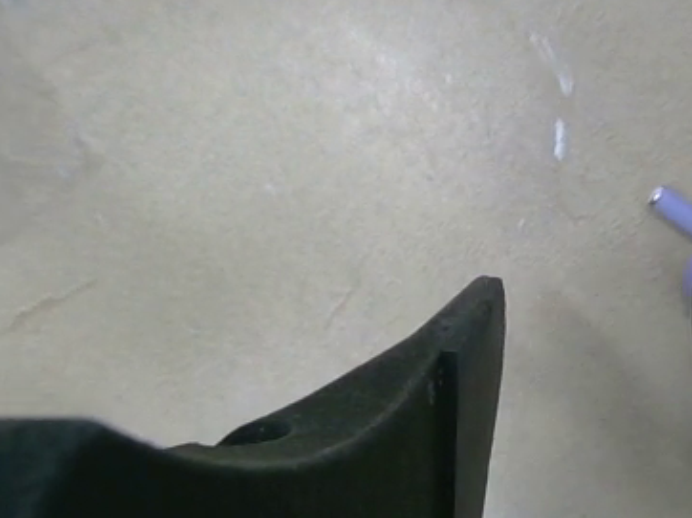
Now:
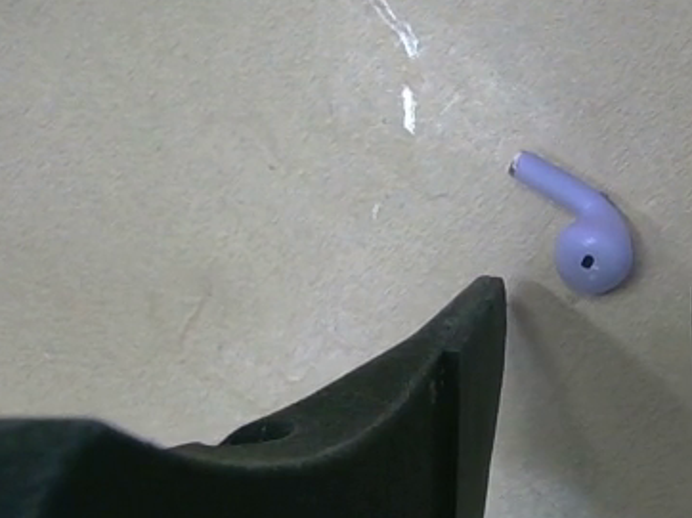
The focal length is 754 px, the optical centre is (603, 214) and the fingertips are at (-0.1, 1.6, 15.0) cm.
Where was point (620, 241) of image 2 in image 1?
out of view
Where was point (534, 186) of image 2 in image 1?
[668, 216]
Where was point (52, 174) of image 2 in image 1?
[215, 164]
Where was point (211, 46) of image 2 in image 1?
[382, 65]
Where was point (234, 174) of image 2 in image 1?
[392, 181]
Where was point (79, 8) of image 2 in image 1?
[257, 16]
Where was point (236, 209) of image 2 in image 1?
[391, 212]
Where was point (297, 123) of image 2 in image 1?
[456, 141]
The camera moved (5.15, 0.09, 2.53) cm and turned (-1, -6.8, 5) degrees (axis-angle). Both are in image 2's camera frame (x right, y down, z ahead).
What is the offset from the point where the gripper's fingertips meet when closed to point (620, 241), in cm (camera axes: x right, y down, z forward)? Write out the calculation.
Same point in image 1: out of view, so can't triangulate
Depth ~ 15.2 cm
Right of the camera = (x - centre x) * depth / focal length = (620 - 603) * 15.2 / 754 = 0.3 cm
Down from the camera = (y - centre y) * depth / focal length = (241 - 214) * 15.2 / 754 = 0.5 cm
From the fingertips = (right, down, depth) - fingertips = (0.3, 0.5, 15.2) - (-0.1, 1.6, 15.0) = (0.4, -1.1, 0.2) cm
Would closing now pinch that exact spot? maybe
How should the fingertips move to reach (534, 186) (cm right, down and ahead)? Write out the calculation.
Same point in image 1: (668, 216)
Lens distortion: small
Without the rotation = (668, 216) rotated by (1, 6.8, -5) degrees = (759, 193)
Shift in x = 759 - 534 = 225 px
Pixels from centre = 759 - 603 = 156 px
Depth = (focal length * move right - pixels from centre * move ahead) / shift = (754 * 5.15 - 156 * 2.53) / 225 = (3883.1 - 394.68) / 225 = 3488.42 / 225 = 15.5 cm
Right of the camera = (x - centre x) * depth / focal length = (534 - 603) * 15.5 / 754 = -1.4 cm
Down from the camera = (y - centre y) * depth / focal length = (186 - 214) * 15.5 / 754 = -0.6 cm
From the fingertips = (right, down, depth) - fingertips = (-1.4, -0.6, 15.5) - (-0.1, 1.6, 15.0) = (-1.3, -2.2, 0.5) cm
Would closing now pinch that exact spot? no
